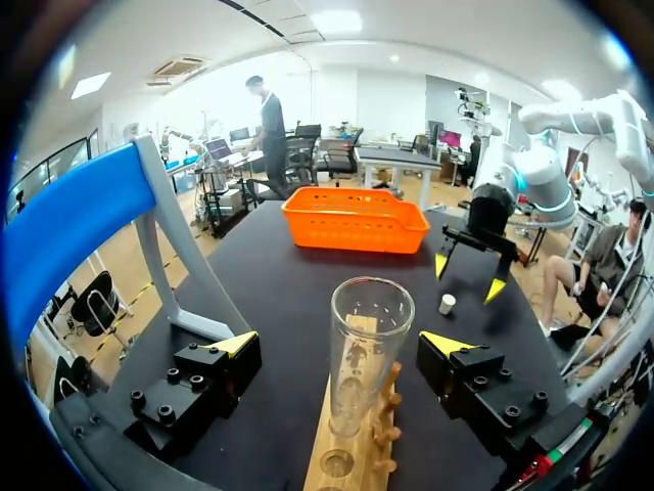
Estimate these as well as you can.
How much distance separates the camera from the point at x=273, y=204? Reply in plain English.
26.3 in or so.

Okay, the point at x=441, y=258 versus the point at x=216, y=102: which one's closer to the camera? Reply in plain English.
Should be the point at x=441, y=258.

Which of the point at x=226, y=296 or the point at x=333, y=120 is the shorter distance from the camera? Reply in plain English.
The point at x=226, y=296, I think.

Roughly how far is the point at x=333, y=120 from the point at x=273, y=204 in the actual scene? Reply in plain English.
About 181.3 in, straight-line.

